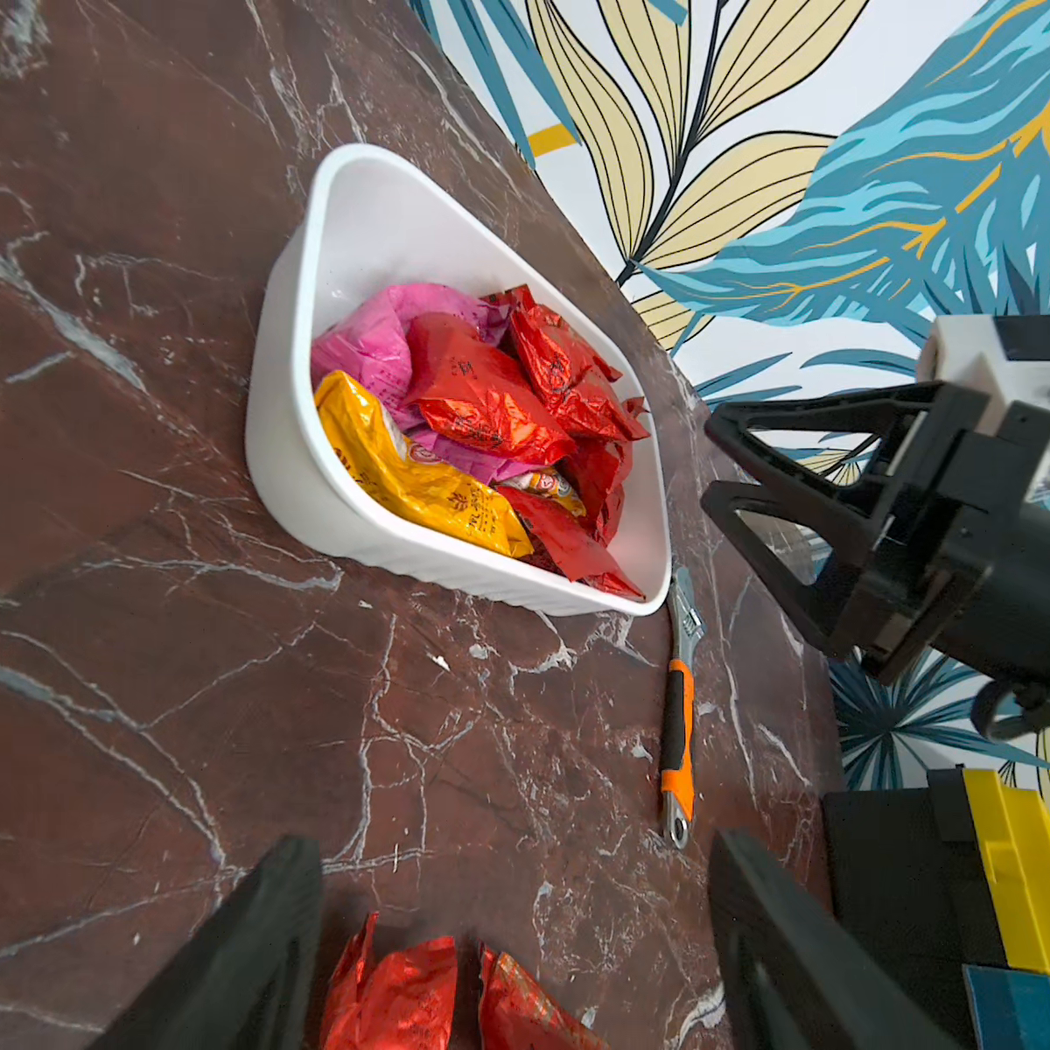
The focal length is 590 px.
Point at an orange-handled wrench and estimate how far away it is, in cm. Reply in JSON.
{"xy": [676, 726], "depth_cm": 41.4}
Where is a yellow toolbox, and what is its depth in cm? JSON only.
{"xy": [1022, 891], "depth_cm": 47.8}
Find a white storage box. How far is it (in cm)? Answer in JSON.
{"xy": [294, 437], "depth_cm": 19.3}
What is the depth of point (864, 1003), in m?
0.06
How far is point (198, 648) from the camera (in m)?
0.20
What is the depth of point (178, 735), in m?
0.19
